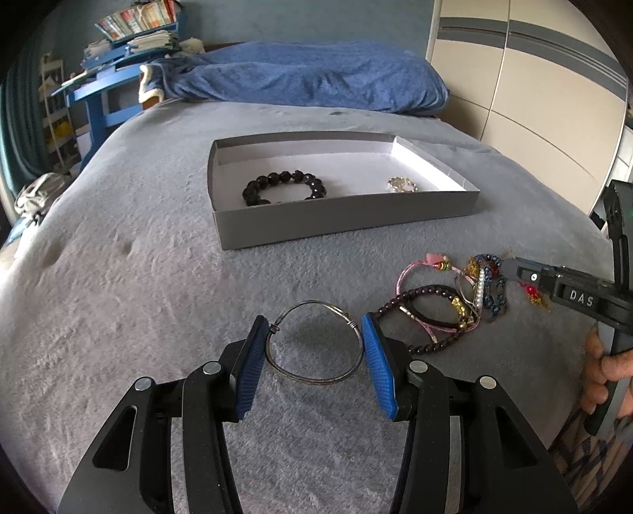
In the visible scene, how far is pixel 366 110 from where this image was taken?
84.5 cm

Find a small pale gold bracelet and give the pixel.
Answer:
(402, 184)

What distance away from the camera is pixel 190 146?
1.168ft

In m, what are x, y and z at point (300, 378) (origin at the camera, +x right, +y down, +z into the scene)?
(-0.008, 0.060, 0.114)

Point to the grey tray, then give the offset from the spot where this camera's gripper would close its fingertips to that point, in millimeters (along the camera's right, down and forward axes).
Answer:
(336,223), offset (16, -65, 64)

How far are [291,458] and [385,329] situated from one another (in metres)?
0.093

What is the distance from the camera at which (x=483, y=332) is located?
5.53 inches

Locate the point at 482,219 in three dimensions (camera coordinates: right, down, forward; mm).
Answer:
(218, -55, 264)

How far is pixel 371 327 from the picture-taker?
0.105 meters

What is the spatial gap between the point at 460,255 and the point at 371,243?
0.300ft

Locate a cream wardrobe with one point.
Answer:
[534, 111]

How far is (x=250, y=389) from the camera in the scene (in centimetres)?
7.6

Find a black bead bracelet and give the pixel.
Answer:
(285,186)

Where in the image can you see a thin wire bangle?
[316, 381]

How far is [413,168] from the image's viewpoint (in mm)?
341

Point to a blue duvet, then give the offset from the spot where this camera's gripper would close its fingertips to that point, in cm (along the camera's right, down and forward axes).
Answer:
[316,79], offset (0.1, -79.1, 67.8)

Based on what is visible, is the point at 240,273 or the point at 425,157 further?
the point at 425,157

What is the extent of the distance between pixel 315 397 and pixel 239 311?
0.222 ft

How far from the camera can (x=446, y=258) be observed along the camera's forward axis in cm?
18.4

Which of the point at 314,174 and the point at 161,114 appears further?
the point at 161,114

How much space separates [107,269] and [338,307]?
190 mm

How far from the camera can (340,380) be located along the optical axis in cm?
11.5

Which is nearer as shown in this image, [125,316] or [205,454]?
[205,454]
